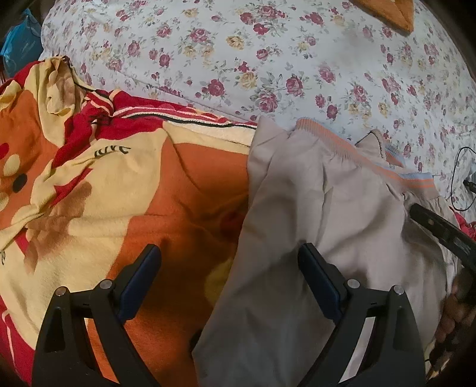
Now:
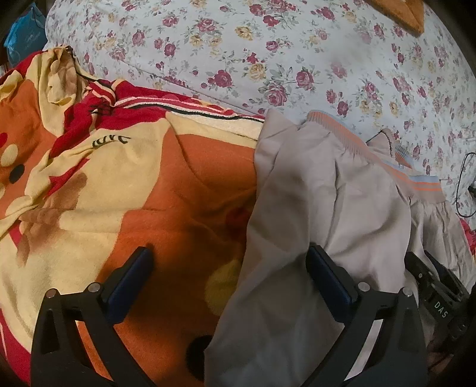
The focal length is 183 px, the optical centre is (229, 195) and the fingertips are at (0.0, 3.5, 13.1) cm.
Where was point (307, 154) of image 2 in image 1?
[297, 160]
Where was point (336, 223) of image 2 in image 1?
[325, 224]
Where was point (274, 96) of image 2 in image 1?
[265, 103]
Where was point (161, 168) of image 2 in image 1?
[161, 177]
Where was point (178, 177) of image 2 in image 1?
[176, 185]
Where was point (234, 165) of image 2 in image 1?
[228, 172]
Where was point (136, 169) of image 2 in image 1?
[137, 178]
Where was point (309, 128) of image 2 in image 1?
[298, 136]
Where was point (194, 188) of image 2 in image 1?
[192, 194]
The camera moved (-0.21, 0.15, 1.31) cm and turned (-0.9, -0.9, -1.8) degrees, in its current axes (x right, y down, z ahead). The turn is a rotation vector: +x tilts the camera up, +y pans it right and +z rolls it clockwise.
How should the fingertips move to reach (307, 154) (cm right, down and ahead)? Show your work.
In image 1: (297, 160)
Lens distortion: small
With the camera's turn undone = (297, 160) rotated by (0.9, 0.9, 1.8) degrees = (302, 159)
Shift in x = 302 - 307 = -5 px, too small to triangulate
Depth by eye ≈ 14.8 cm
Right of the camera ≈ 6.8 cm
Down from the camera ≈ -3.6 cm
From the fingertips = (right, down, depth) - fingertips = (6.8, -3.6, 14.8) - (0.0, 3.5, 13.1) = (6.8, -7.1, 1.7) cm
Would the fingertips close on that exact spot? no
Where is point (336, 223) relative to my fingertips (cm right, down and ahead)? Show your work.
In image 1: (325, 224)
Lens distortion: too large to triangulate
Depth by eye ≈ 12.0 cm
Right of the camera ≈ 8.1 cm
Down from the camera ≈ 2.1 cm
From the fingertips = (right, down, depth) - fingertips = (8.1, 2.1, 12.0) - (0.0, 3.5, 13.1) = (8.1, -1.4, -1.1) cm
Would the fingertips close on that exact spot? no
